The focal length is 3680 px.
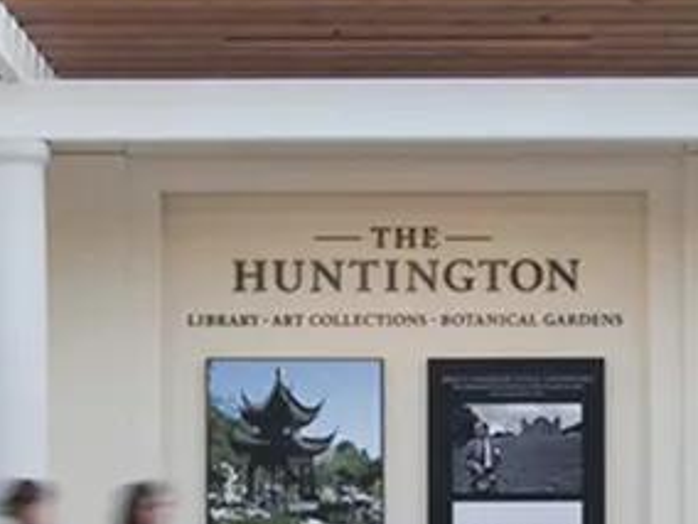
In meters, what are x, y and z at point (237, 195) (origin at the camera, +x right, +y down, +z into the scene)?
(-0.44, -0.26, 14.51)

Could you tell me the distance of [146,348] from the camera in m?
14.4

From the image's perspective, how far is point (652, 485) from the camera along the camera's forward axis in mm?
14459

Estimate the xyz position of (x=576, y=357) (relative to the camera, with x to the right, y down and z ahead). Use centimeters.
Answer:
(90, 38, 1456)

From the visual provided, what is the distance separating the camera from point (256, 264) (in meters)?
14.5

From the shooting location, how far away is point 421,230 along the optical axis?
47.8 feet

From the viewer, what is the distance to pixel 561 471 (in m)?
14.6

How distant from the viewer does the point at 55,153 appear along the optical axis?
14.3 m

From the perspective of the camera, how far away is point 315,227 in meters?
14.6

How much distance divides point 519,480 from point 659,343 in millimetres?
780

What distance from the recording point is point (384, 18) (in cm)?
1236

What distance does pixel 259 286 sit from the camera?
47.7 ft

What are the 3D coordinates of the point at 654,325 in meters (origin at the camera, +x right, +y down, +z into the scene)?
(1.20, 0.25, 14.44)
